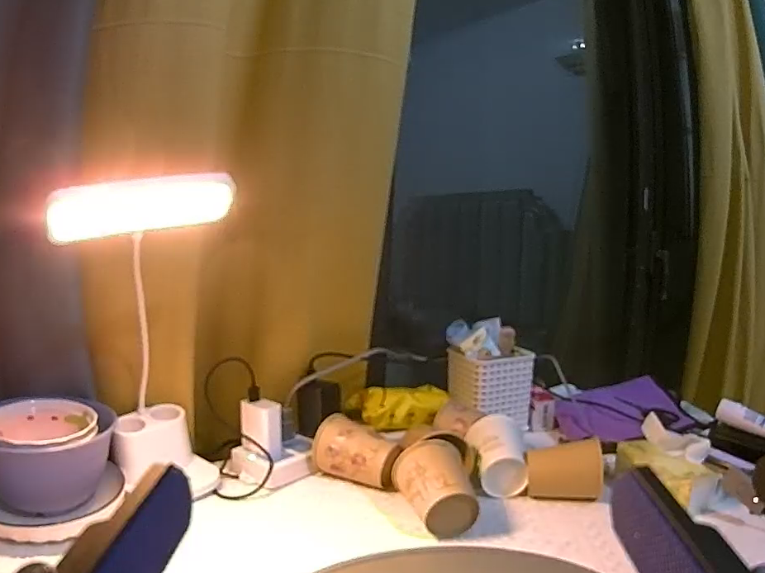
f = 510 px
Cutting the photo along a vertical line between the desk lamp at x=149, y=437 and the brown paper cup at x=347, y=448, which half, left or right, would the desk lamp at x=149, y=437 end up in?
left
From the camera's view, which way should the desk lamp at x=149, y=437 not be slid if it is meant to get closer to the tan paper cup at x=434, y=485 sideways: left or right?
left
